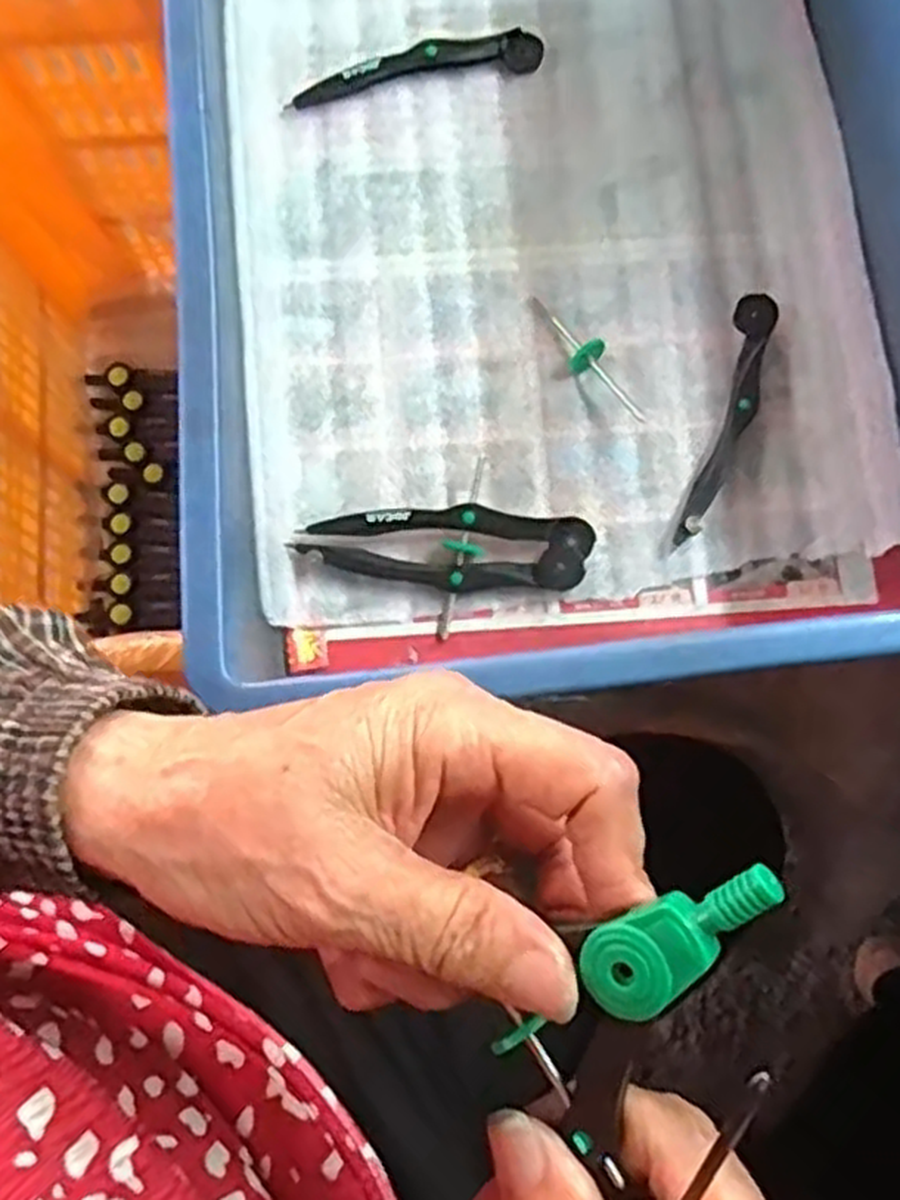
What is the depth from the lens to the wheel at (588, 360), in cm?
37.5
